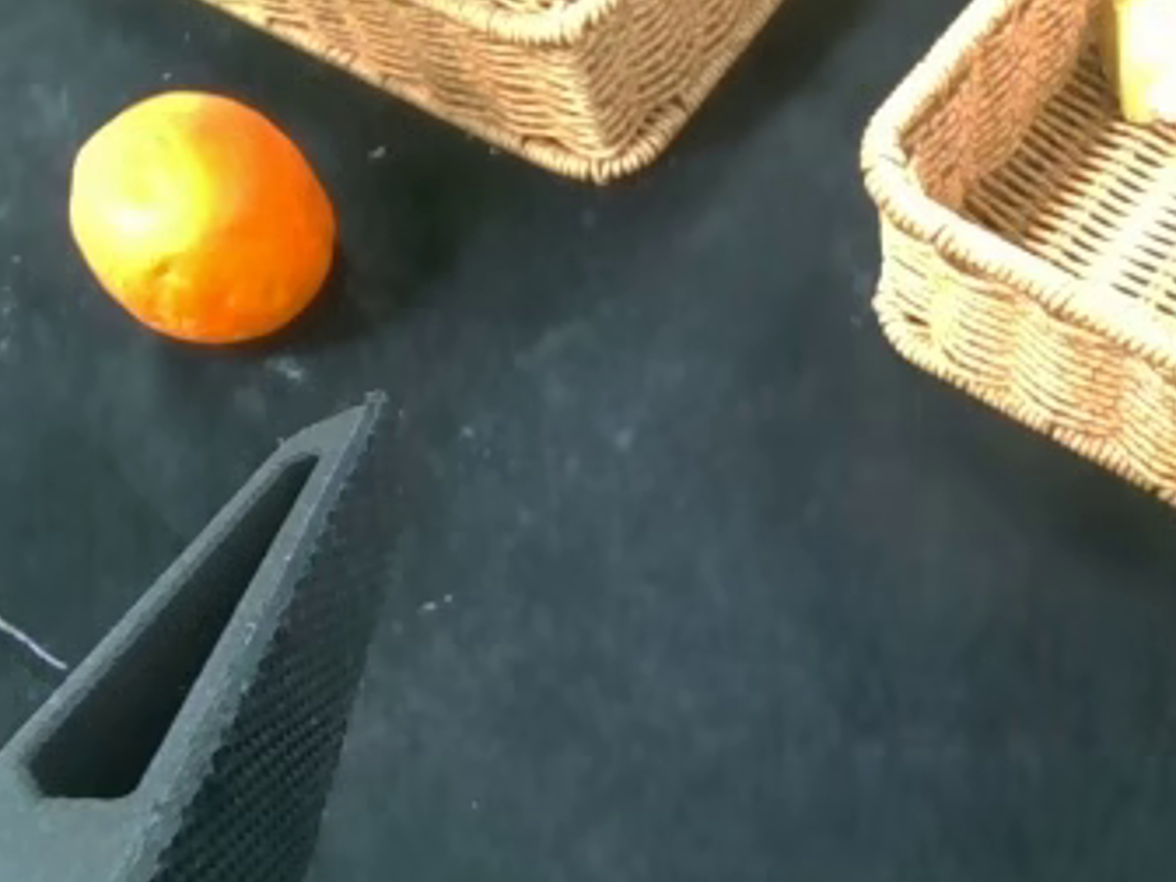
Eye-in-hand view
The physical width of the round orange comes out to 0.070 meters.
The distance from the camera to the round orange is 0.325 meters.
